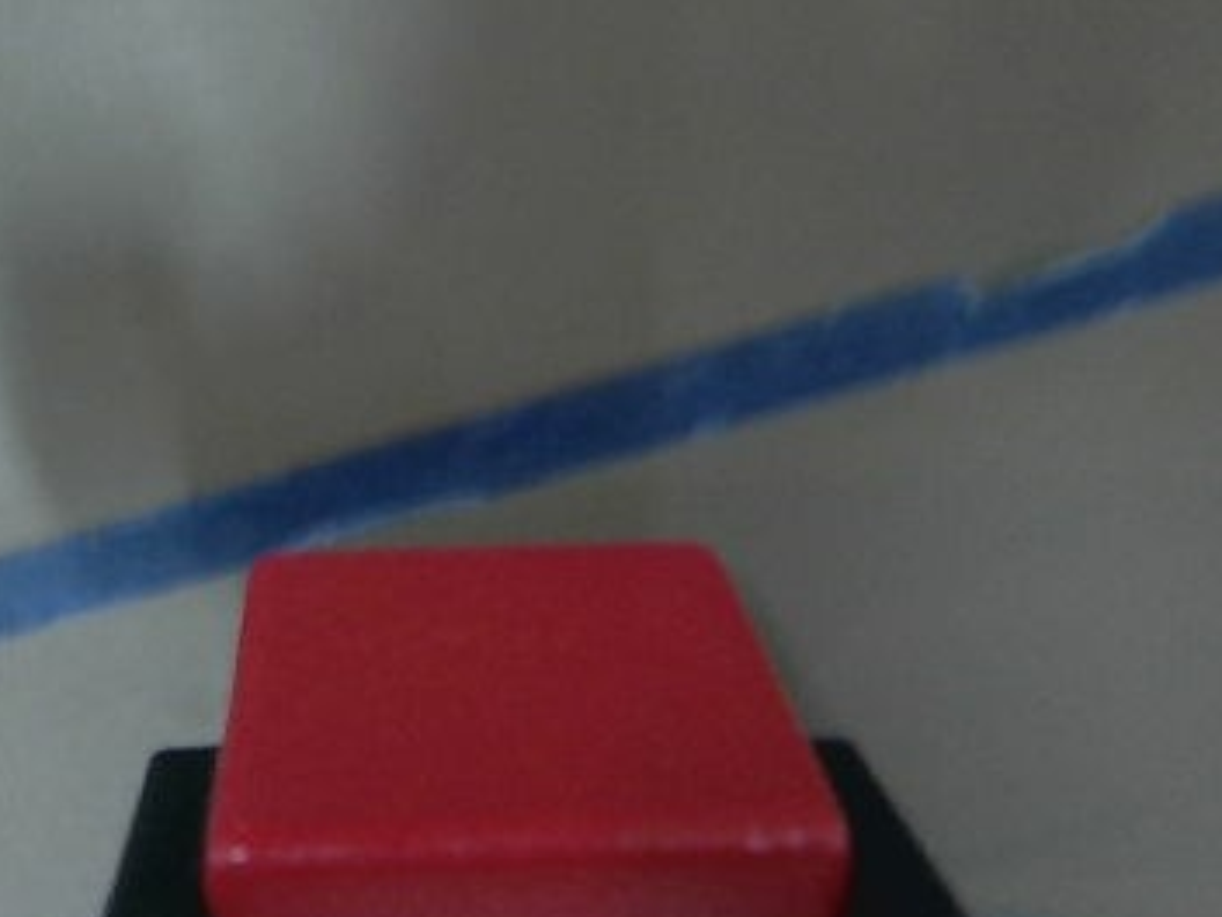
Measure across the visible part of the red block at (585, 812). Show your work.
Actual size ≈ 4.7 cm
Opposite edges: (213, 812), (838, 812)
Size in the image = 838 - 213 = 625 px
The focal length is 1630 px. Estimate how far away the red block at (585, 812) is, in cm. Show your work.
Distance from the camera = focal length · actual size / size in the image = 1630 · 4.7 / 625 = 12.3 cm
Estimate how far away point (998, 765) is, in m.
0.184
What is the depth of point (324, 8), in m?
0.151
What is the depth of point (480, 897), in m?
0.119
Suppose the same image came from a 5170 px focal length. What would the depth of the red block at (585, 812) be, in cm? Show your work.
Distance from the camera = focal length · actual size / size in the image = 5170 · 4.7 / 625 = 38.9 cm
